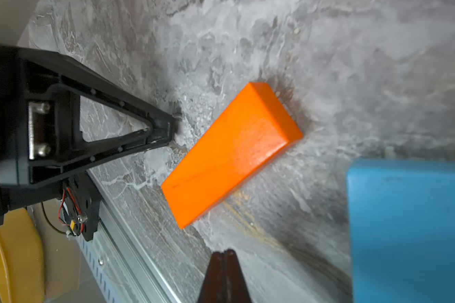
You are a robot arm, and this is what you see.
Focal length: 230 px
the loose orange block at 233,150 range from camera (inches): 4
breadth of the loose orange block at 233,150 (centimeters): 3
